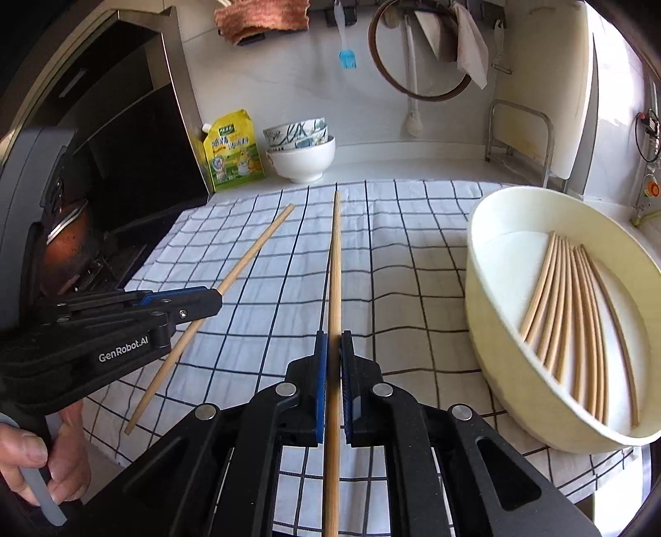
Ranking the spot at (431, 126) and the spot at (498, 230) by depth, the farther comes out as the spot at (431, 126).
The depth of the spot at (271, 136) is 386 mm.
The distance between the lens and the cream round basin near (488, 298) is 125 mm.
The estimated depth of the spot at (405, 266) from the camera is 259 mm.
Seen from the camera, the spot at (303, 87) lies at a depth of 419 mm.
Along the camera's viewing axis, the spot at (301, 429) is 64 mm out.
